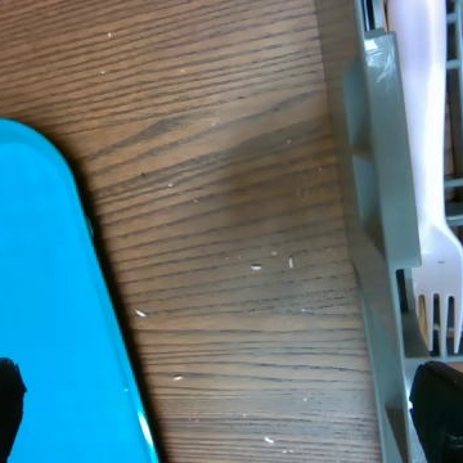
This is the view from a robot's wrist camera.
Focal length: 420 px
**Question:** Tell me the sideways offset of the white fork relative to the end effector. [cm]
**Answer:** 9.9 to the right

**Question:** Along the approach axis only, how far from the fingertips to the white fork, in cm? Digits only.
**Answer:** 8.6

